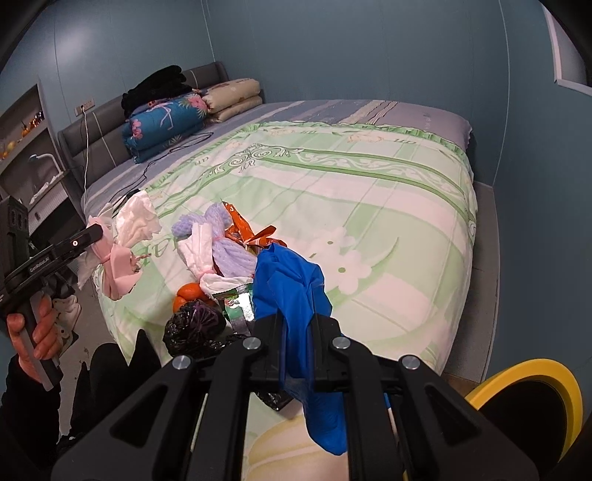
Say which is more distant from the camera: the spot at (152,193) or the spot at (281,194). The spot at (152,193).
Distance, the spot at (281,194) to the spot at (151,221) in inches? 11.2 inches.
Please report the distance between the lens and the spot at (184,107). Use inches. 49.8 inches.
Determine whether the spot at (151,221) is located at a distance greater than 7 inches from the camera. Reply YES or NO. YES.
